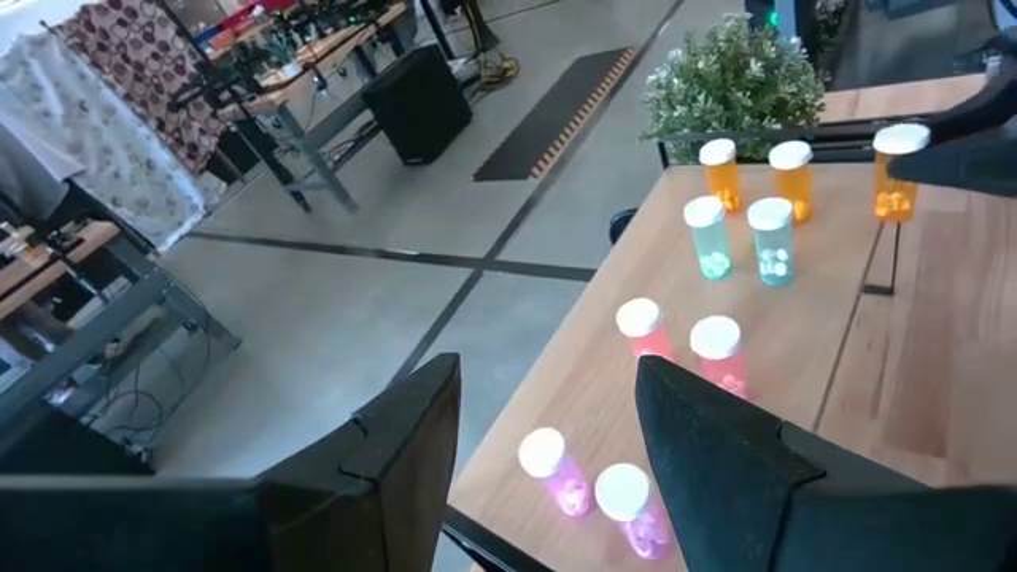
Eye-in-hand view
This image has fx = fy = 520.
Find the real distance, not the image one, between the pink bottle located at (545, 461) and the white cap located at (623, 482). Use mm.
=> about 43 mm
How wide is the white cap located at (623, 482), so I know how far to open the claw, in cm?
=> about 2.6 cm
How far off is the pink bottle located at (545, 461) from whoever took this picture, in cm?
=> about 27.2 cm
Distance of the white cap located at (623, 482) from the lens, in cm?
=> about 24.7 cm
